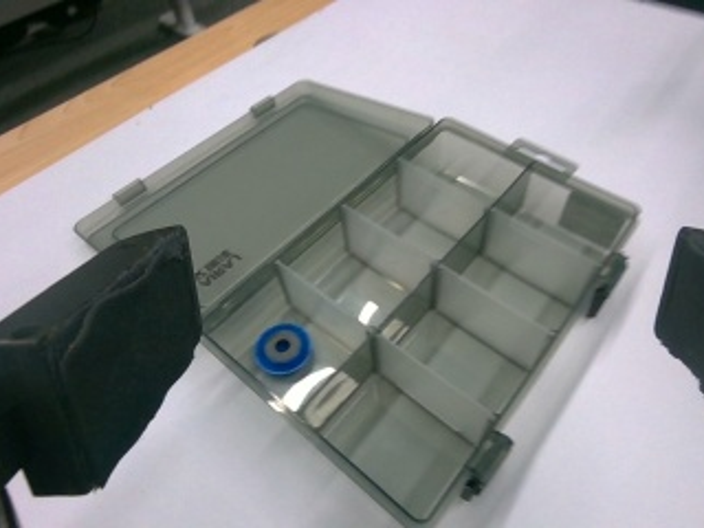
I want the one farther from the camera, point (146, 73) or point (601, 381). Answer in a sentence. Answer: Between point (146, 73) and point (601, 381), the one lying at greater depth is point (146, 73).
What's the spatial distance between point (146, 73) and point (601, 381)? (in centimetres) Answer in a sentence. Answer: From point (146, 73) to point (601, 381) it is 45.6 cm.
Work out how far point (122, 31) is from the camera's viewpoint. (in centimetres) Answer in a sentence. Answer: The camera sees point (122, 31) at a depth of 173.6 cm.
is point (38, 449) closer than 3 cm to the camera Answer: no
